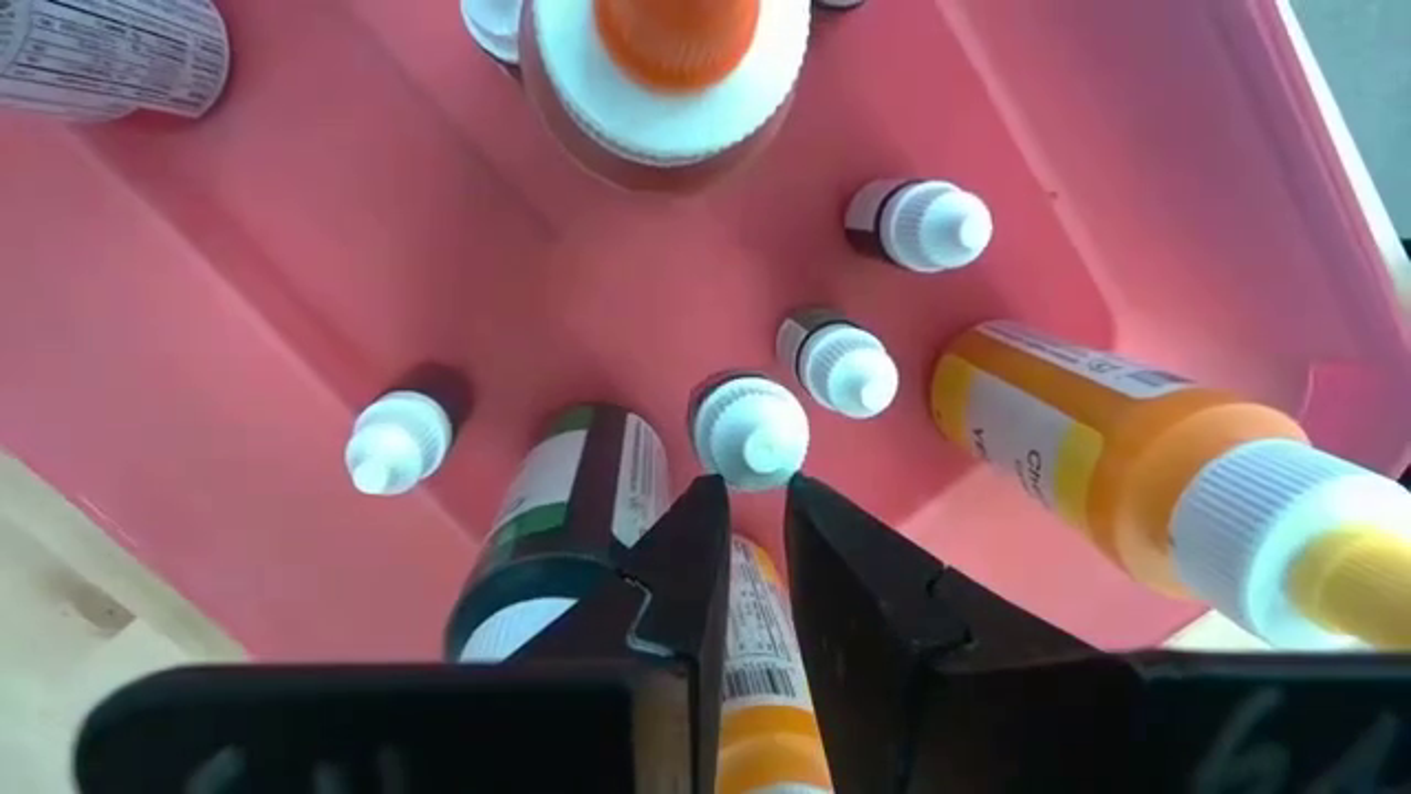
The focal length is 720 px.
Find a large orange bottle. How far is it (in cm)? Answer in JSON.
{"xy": [1242, 519], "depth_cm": 9.6}
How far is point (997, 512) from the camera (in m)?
0.20
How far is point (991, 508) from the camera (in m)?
0.20
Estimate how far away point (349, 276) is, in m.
0.16
